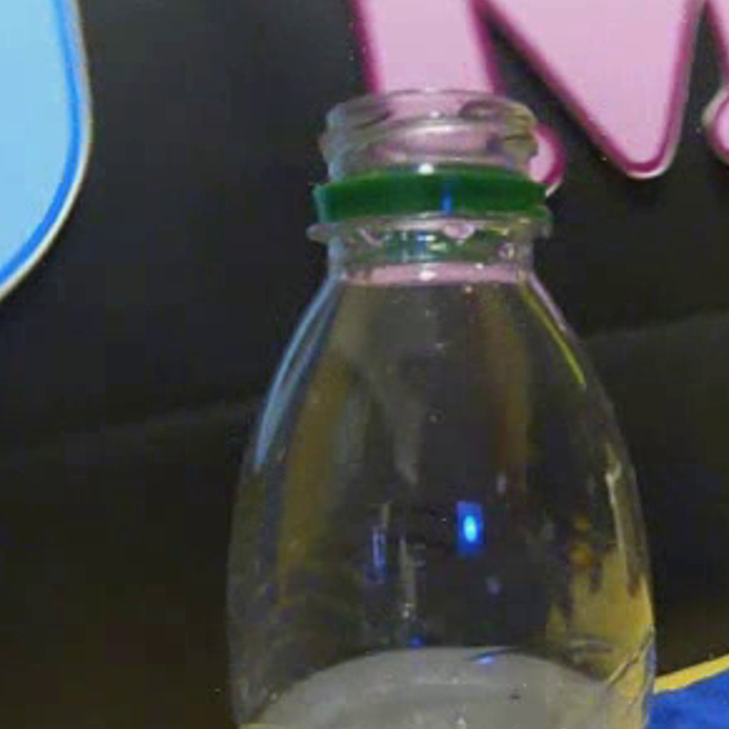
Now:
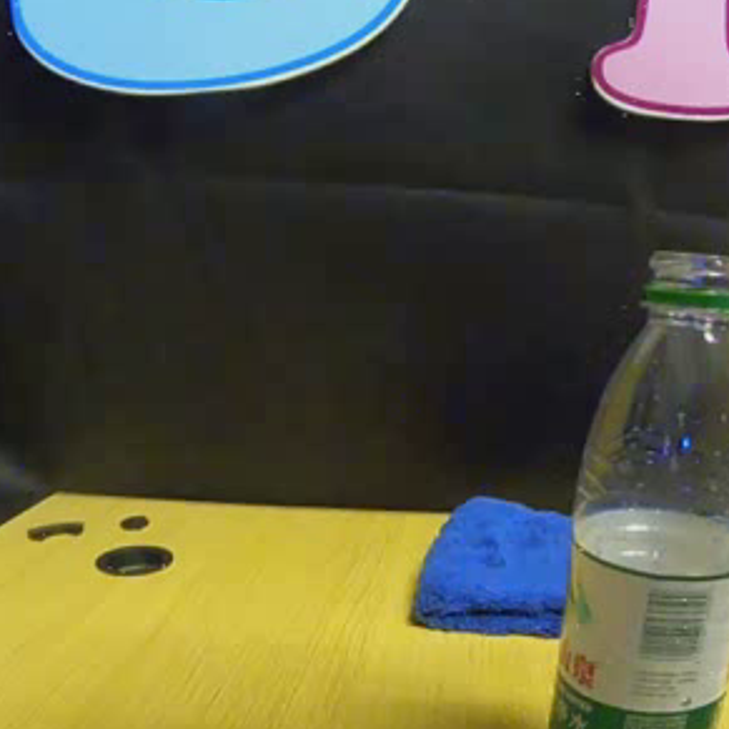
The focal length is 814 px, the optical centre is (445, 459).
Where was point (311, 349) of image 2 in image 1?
[122, 620]
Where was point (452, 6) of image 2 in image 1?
[138, 164]
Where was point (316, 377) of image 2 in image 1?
[141, 649]
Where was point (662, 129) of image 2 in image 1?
hidden
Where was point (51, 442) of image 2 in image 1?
out of view
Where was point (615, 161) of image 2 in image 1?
hidden
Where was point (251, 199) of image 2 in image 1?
out of view
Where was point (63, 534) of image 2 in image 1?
out of view
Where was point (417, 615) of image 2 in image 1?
out of view
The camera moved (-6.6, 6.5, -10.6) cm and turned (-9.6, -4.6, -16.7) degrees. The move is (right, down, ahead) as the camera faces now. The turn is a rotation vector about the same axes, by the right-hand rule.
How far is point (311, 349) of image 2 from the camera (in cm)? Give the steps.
In image 1: (122, 620)
Lens distortion: too large to triangulate
Depth by eye ≈ 55.2 cm
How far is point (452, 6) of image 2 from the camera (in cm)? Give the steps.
In image 1: (138, 164)
Lens distortion: too large to triangulate
Depth by eye ≈ 43.6 cm
